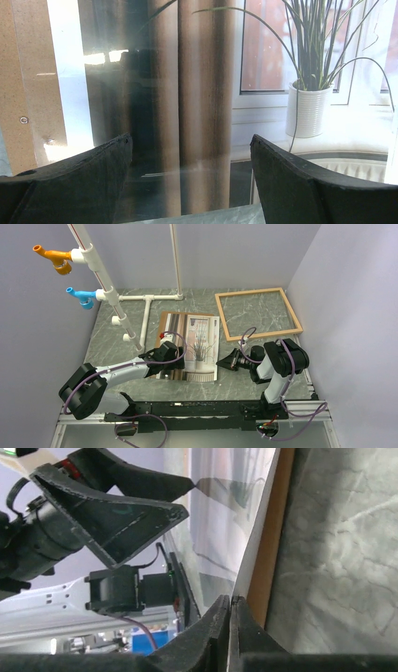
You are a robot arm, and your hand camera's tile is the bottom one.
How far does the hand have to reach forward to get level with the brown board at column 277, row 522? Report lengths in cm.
3.7 centimetres
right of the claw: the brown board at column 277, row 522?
yes
